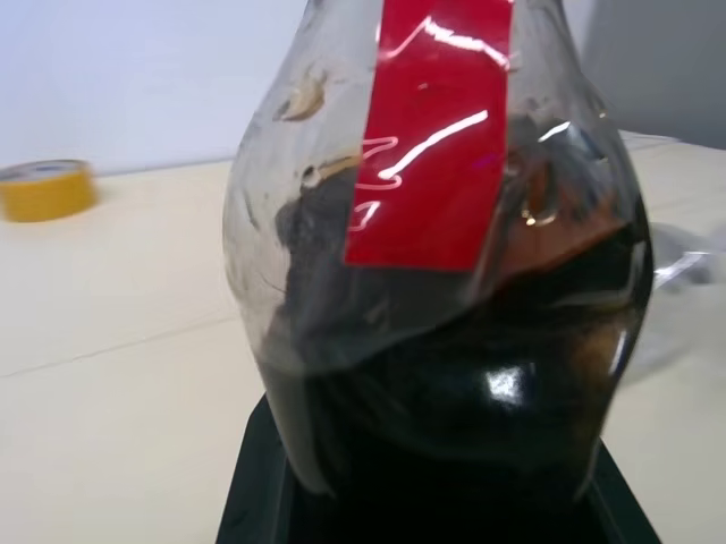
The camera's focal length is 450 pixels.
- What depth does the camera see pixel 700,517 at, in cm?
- 16.3cm.
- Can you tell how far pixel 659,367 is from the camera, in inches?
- 9.1in.
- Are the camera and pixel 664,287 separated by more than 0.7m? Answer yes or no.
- No.
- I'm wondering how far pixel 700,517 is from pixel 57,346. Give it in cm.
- 31.7cm.
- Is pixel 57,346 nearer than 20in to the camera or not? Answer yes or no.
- Yes.
